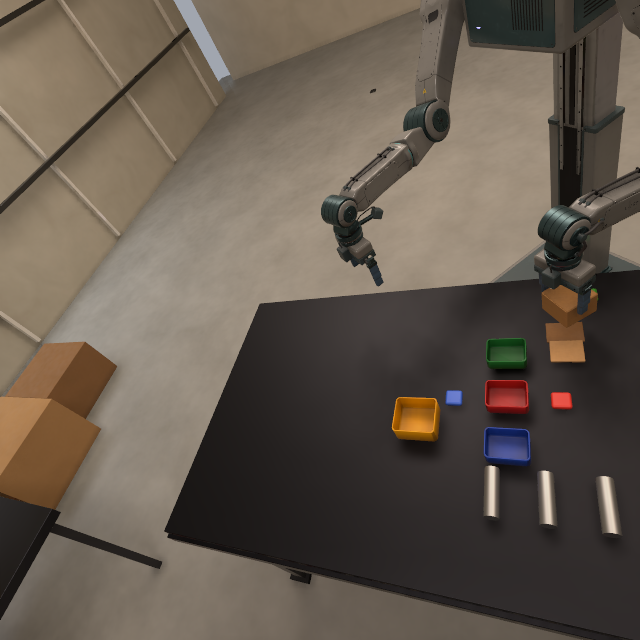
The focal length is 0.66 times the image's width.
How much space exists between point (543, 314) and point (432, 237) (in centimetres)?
153.5

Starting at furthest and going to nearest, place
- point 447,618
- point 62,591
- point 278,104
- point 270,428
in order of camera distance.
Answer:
point 278,104 → point 62,591 → point 447,618 → point 270,428

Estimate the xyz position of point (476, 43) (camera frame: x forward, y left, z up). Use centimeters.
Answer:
(110.0, -40.2, 71.0)

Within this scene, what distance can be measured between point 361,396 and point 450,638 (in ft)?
2.874

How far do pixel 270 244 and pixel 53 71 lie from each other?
9.034 ft

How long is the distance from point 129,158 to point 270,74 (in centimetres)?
255.0

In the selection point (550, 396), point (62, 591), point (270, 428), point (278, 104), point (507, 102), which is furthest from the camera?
point (278, 104)

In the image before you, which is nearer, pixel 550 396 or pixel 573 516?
pixel 573 516

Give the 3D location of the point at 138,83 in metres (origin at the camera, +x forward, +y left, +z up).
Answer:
(4.758, 2.016, 2.626)

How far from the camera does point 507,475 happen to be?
0.901m

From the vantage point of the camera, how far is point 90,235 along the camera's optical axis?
414.0 cm

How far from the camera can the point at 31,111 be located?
371.1 cm

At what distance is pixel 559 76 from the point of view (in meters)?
1.188

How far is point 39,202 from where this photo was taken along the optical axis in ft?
12.231

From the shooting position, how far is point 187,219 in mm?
4070

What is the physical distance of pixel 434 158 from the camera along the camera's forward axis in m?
3.073

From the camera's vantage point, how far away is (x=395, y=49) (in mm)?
4690

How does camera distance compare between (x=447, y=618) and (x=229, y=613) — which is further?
(x=229, y=613)

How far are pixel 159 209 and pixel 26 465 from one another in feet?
9.682

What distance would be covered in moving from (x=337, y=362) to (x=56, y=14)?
4.701 m

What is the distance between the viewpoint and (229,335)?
2737 mm

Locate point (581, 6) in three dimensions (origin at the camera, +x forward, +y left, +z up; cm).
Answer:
(88.0, -53.7, 64.4)

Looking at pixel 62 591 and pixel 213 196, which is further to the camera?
pixel 213 196
